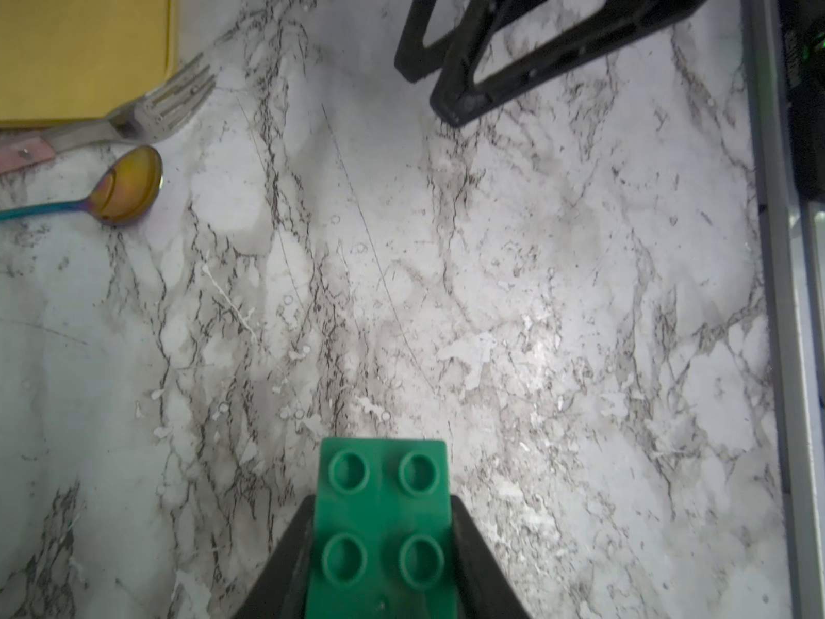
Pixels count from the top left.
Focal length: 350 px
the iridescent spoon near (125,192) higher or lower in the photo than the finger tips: higher
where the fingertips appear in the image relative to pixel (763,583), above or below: above
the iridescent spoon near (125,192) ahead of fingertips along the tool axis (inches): 5
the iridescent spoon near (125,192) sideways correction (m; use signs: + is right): -0.13
